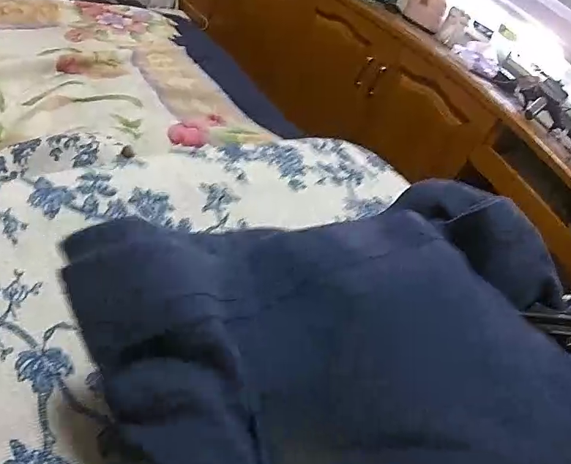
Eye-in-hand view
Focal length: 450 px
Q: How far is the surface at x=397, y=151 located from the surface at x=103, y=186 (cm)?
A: 121.4
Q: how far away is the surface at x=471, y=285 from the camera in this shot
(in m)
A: 0.175
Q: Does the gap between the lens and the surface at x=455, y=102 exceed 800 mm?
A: yes
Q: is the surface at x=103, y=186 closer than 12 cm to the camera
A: no
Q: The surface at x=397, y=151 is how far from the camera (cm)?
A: 130.6
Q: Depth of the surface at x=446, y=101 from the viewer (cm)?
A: 116.8
